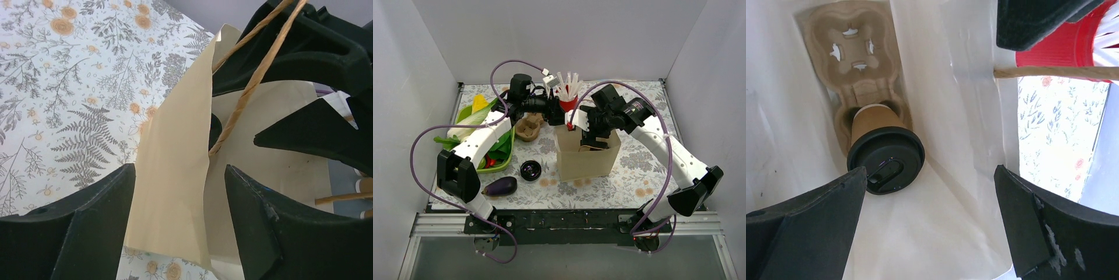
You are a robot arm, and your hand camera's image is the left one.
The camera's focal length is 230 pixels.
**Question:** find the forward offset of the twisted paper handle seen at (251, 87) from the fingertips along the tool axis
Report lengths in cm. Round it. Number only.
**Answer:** 5

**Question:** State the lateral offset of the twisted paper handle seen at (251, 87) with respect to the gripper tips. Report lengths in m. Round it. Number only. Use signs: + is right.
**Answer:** +0.05

